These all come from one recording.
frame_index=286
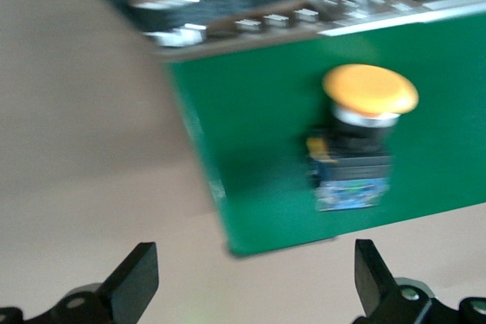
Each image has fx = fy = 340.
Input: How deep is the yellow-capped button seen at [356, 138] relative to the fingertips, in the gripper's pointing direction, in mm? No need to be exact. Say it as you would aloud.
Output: Twenty-two millimetres
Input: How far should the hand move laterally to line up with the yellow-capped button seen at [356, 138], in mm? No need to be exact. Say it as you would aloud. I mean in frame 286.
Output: Right: fifty-two millimetres
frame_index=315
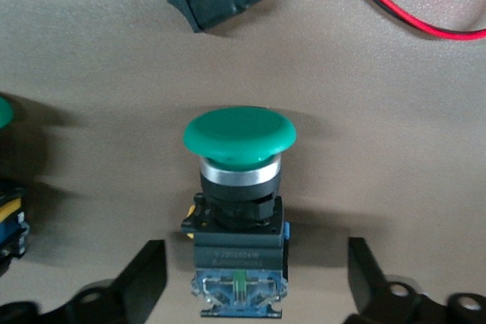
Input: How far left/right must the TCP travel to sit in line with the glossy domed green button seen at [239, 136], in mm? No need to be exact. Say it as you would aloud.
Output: Left: three millimetres
